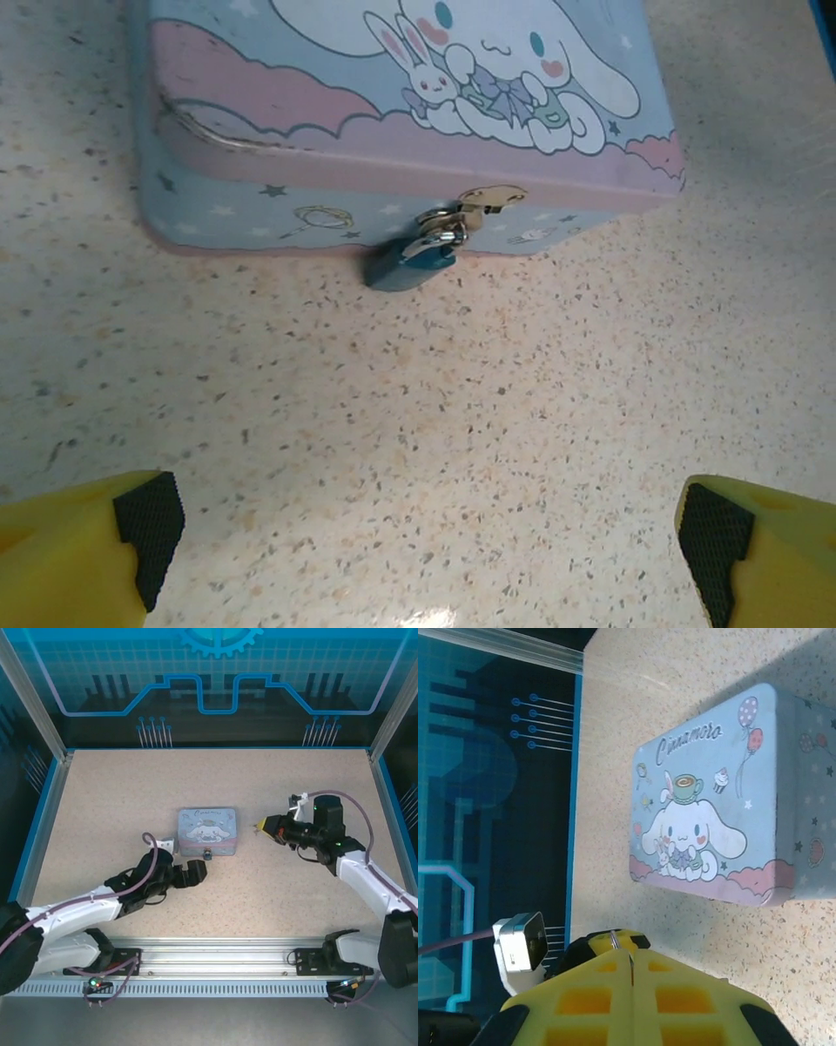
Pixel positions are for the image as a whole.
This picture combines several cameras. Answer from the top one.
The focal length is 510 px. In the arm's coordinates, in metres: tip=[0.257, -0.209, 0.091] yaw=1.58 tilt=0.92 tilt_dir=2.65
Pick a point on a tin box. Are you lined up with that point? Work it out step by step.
Tin box: at (392, 131)
Where the gripper would land if lowered vertically: (286, 486)
Gap right in the image ≈ -0.006 m, ignoring height (the point only appears right of the landing spot because of the viewpoint)
Gap up in the image ≈ 0.079 m
Image right, in the arm's axes = (cos(yaw), sin(yaw)) = (cos(1.58), sin(1.58)) = (-0.009, 1.000)
Image up, in the arm's axes = (-sin(yaw), cos(yaw)) = (-1.000, -0.009)
Move = gap right · image right + gap up · image up = -0.006 · (-0.009, 1.000) + 0.079 · (-1.000, -0.009) = (-0.079, -0.007) m
Target = tip + move = (0.257, -0.209) + (-0.079, -0.007) = (0.178, -0.216) m
Length of the move = √((-0.079)² + (-0.007)²) = 0.079 m
Lined up (within 0.02 m)? 0.079 ≥ 0.02, so no
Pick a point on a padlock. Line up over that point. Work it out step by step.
Padlock: at (412, 259)
Where the gripper would land if lowered vertically: (286, 486)
Gap right in the image ≈ 0.028 m
Gap up in the image ≈ 0.073 m
Image right, in the arm's axes = (cos(yaw), sin(yaw)) = (cos(1.58), sin(1.58)) = (-0.009, 1.000)
Image up, in the arm's axes = (-sin(yaw), cos(yaw)) = (-1.000, -0.009)
Move = gap right · image right + gap up · image up = 0.028 · (-0.009, 1.000) + 0.073 · (-1.000, -0.009) = (-0.073, 0.027) m
Target = tip + move = (0.257, -0.209) + (-0.073, 0.027) = (0.184, -0.182) m
Length of the move = √((-0.073)² + 0.027²) = 0.078 m
Already lined up (within 0.02 m)? 0.078 ≥ 0.02, so no
